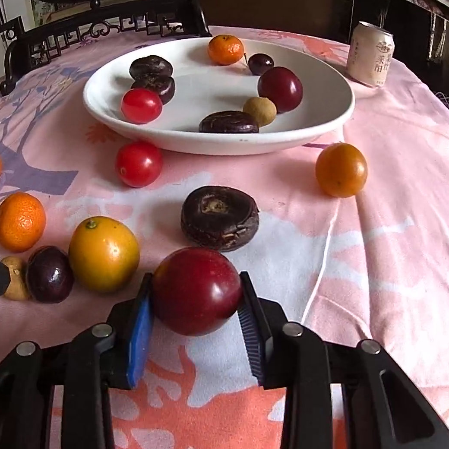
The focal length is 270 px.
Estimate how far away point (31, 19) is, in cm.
95.7
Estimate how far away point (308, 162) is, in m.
0.184
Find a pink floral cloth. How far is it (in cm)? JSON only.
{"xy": [421, 265], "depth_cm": 12.2}
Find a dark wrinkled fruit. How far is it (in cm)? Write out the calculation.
Location: (219, 218)
Opposite edges: (182, 208), (258, 228)
Apparent size = √((258 - 182)² + (228 - 208)²) = 79 px
Real size ≈ 4.1 cm
Distance = focal length · real size / apparent size = 270 · 4.1 / 79 = 14.0 cm
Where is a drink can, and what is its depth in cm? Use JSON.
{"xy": [371, 52], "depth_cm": 25.4}
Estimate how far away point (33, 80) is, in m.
0.360
